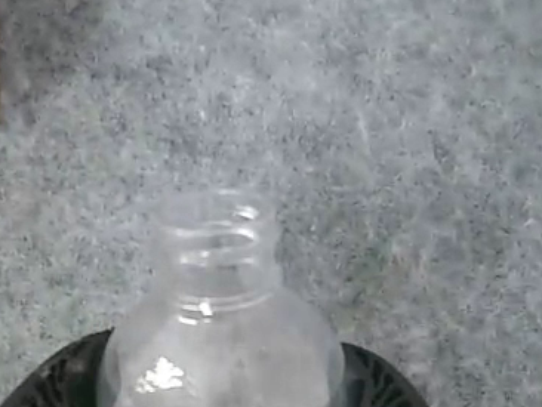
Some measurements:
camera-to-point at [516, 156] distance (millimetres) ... 209
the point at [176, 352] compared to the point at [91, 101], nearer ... point at [176, 352]
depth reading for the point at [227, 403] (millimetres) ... 122
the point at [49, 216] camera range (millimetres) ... 185
